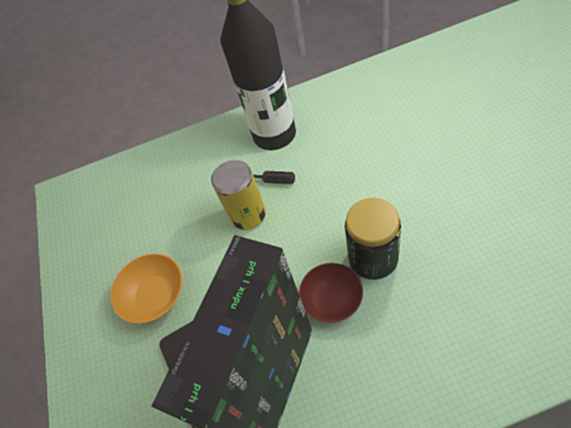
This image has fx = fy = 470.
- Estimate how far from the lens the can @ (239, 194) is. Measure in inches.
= 29.0
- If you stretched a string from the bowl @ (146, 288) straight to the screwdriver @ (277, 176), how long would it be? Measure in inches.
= 11.6
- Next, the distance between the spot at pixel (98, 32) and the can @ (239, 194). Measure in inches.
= 91.9
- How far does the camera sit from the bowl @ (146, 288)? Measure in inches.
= 31.4
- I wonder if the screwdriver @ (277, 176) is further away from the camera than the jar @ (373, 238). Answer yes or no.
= Yes
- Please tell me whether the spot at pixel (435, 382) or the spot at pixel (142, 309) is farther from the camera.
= spot at pixel (142, 309)
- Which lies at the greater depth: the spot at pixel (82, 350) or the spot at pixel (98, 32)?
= spot at pixel (98, 32)
